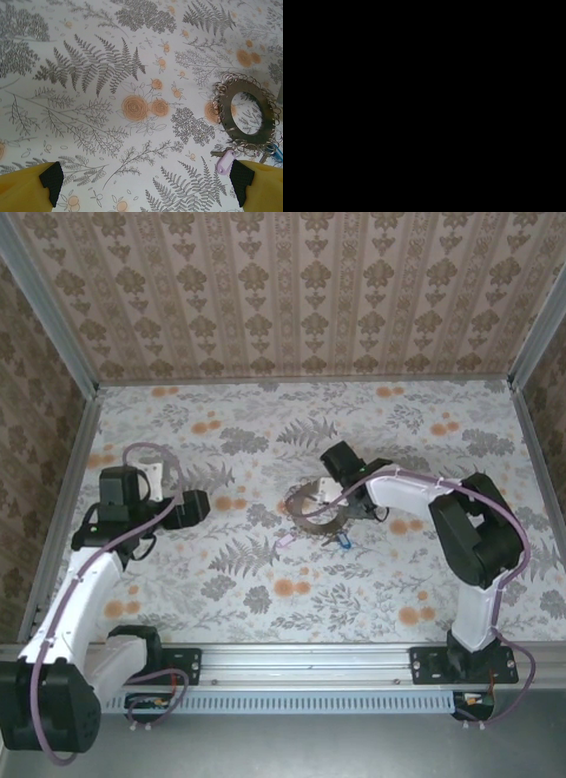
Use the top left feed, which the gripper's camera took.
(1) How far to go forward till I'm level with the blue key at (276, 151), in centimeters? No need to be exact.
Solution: Roughly 19 cm.
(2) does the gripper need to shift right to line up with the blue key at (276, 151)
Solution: Yes.
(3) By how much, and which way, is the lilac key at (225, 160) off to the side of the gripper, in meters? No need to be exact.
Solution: 0.13 m right.
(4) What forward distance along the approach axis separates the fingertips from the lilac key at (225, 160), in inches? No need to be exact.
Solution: Roughly 6 in.
